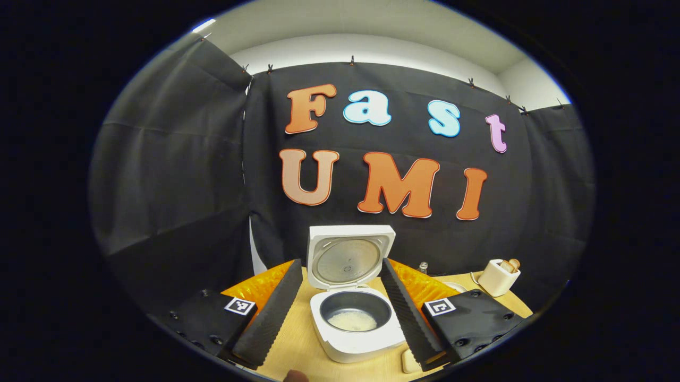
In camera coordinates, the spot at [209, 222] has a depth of 566 millimeters.
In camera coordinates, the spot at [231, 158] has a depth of 747 millimeters.
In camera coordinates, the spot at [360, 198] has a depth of 775 millimeters.
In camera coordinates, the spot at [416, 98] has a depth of 683 millimeters.
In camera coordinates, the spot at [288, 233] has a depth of 914 millimeters.
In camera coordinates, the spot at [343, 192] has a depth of 788 millimeters.
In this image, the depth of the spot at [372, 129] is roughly 739 millimeters.
